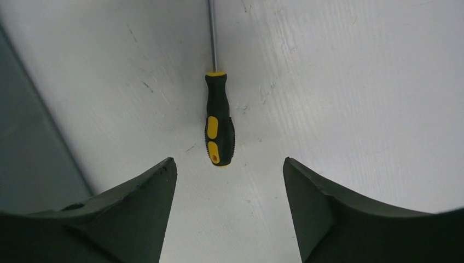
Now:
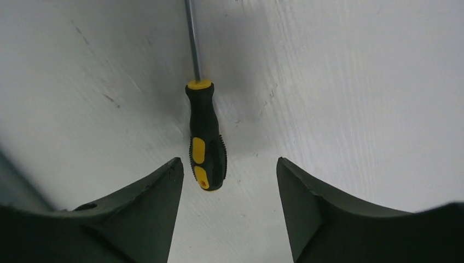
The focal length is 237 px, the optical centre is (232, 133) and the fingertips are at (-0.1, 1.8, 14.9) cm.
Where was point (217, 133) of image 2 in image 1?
[228, 114]
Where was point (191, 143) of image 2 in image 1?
[207, 121]
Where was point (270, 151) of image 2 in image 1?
[271, 137]
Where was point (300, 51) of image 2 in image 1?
[295, 50]
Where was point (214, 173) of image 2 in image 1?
[224, 149]
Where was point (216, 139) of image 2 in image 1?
[227, 119]
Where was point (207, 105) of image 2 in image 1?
[220, 89]
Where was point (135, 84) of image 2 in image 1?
[166, 73]
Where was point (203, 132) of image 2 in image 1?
[217, 111]
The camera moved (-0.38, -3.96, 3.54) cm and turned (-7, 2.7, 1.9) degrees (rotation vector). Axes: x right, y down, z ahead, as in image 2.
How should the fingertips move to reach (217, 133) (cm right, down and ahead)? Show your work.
Match in image 1: (228, 114)
Lens distortion: small
Corrected for the turn = (228, 114) rotated by (7, -2.7, -1.9) degrees = (216, 85)
Disparity in y = 85 − 133 = -48 px
Pixels from centre = 85 − 133 = -48 px
Depth = (focal length × move down − pixels from centre × move ahead) / disparity = (237 × (-3.96) − (-48) × 3.54) / (-48) = (-938.52 − (-169.92)) / (-48) = -768.6 / (-48) = 16.0 cm
Right of the camera = (x − centre x) × depth / focal length = (217 − 232) × 16.0 / 237 = -1.0 cm
Down from the camera = (y − centre y) × depth / focal length = (133 − 133) × 16.0 / 237 = 0.0 cm
From the fingertips = (right, down, depth) − fingertips = (-1.0, 0.0, 16.0) − (-0.1, 1.8, 14.9) = (-0.9, -1.8, 1.1) cm
Would the fingertips close on that exact spot? no
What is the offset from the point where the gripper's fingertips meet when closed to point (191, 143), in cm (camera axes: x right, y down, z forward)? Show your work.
Match in image 1: (207, 121)
Lens distortion: small
Corrected for the turn = (207, 121) rotated by (7, -2.7, -1.9) degrees = (194, 93)
Disparity in y = 93 − 143 = -50 px
Pixels from centre = 93 − 133 = -40 px
Depth = (focal length × move down − pixels from centre × move ahead) / disparity = (237 × (-3.96) − (-40) × 3.54) / (-50) = (-938.52 − (-141.6)) / (-50) = -796.92 / (-50) = 15.9 cm
Right of the camera = (x − centre x) × depth / focal length = (191 − 232) × 15.9 / 237 = -2.8 cm
Down from the camera = (y − centre y) × depth / focal length = (143 − 133) × 15.9 / 237 = 0.7 cm
From the fingertips = (right, down, depth) − fingertips = (-2.8, 0.7, 15.9) − (-0.1, 1.8, 14.9) = (-2.7, -1.1, 1.0) cm
Would the fingertips close on that exact spot? maybe
